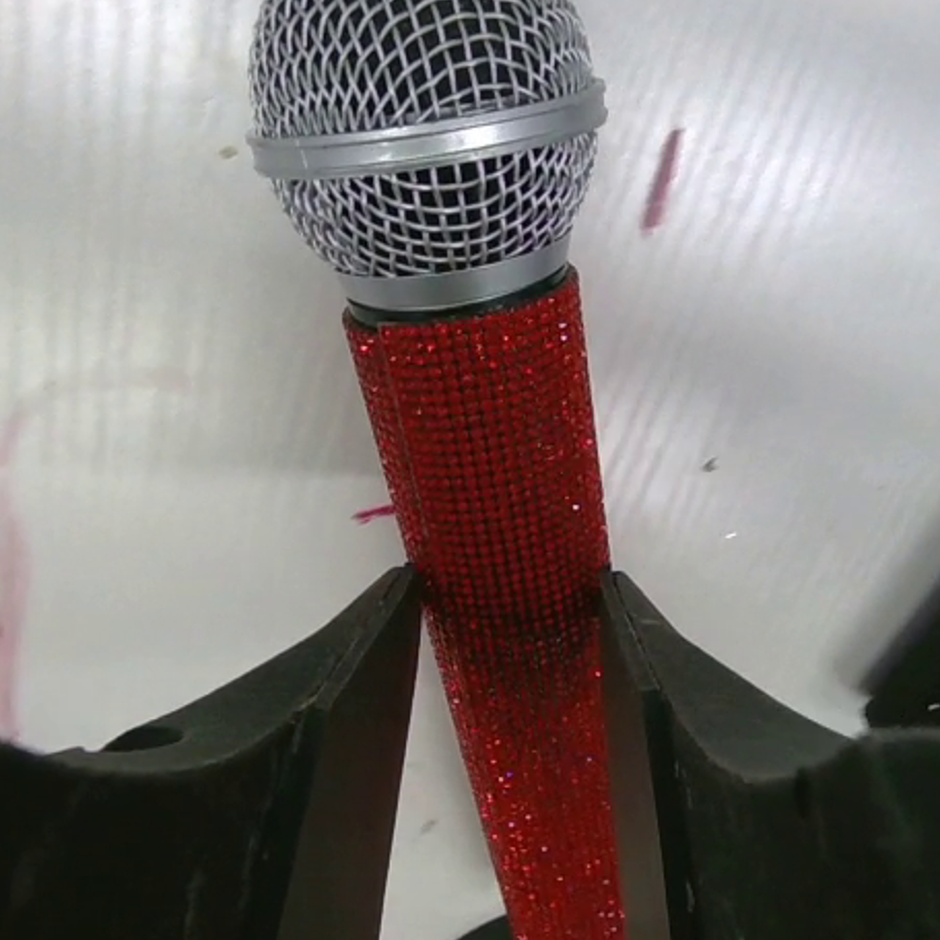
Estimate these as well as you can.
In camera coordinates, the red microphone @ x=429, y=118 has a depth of 9.3 cm.
